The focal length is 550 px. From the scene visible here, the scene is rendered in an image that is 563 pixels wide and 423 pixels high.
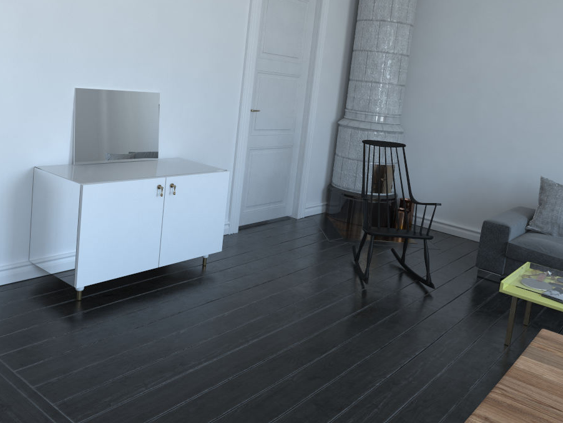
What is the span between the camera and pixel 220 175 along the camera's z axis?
13.0ft

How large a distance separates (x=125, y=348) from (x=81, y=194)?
2.92 ft

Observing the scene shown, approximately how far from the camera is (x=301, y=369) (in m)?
2.91

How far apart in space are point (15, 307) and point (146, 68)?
1806 millimetres

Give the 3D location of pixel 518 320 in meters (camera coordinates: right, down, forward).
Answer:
(1.61, 0.73, 3.85)

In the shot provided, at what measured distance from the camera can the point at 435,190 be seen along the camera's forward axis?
5981 millimetres

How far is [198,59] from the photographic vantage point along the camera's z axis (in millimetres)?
4256

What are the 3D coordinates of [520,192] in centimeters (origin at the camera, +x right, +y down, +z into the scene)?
(236, -19, 544)

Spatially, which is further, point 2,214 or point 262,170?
point 262,170

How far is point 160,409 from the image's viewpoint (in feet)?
8.06

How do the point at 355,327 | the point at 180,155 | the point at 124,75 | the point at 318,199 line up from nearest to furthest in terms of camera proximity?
the point at 355,327, the point at 124,75, the point at 180,155, the point at 318,199

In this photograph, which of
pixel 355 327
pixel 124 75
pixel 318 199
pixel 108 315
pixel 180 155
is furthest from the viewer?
pixel 318 199

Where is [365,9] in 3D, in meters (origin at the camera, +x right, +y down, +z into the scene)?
(0.88, -2.10, 5.53)

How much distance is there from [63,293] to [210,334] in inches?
39.6

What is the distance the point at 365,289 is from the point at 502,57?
9.56 ft

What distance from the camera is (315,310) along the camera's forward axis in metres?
3.63

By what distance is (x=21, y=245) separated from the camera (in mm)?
3510

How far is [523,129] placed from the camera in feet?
17.5

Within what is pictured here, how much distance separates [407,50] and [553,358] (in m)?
4.47

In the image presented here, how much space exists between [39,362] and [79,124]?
1.56 metres

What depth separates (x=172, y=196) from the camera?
3655 millimetres

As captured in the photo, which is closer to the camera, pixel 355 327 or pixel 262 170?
pixel 355 327

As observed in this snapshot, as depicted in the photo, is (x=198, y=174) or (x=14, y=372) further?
(x=198, y=174)
